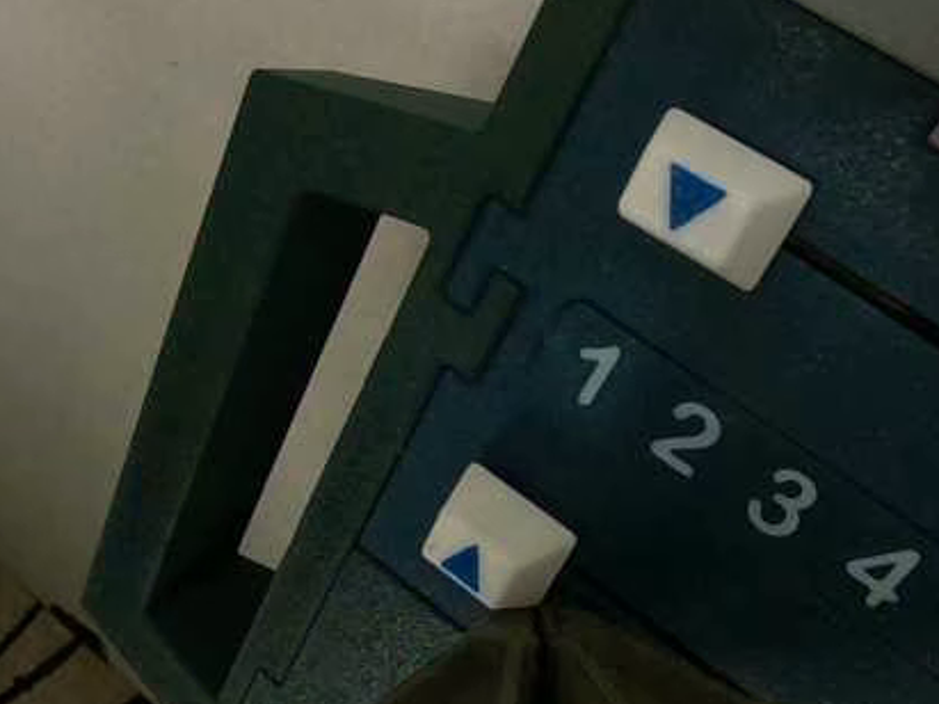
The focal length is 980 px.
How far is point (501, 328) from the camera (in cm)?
13.7
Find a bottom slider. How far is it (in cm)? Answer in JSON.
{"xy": [499, 540], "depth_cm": 13.9}
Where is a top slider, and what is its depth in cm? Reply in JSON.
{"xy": [716, 195], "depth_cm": 10.4}
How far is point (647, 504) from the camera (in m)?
0.135
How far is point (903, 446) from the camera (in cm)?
11.8
